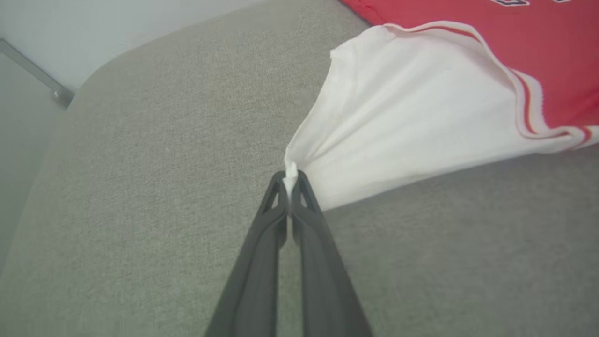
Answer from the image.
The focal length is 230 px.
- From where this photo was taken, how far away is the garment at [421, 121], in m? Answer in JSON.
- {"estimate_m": 0.143}
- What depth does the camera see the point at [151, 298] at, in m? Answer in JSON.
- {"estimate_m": 0.151}
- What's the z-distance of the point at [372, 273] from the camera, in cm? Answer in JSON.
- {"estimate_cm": 13.4}
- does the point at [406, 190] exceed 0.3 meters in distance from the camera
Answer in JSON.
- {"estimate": false}
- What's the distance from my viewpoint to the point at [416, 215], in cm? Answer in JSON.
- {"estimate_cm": 14.2}
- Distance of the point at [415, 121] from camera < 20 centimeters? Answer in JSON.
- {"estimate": true}
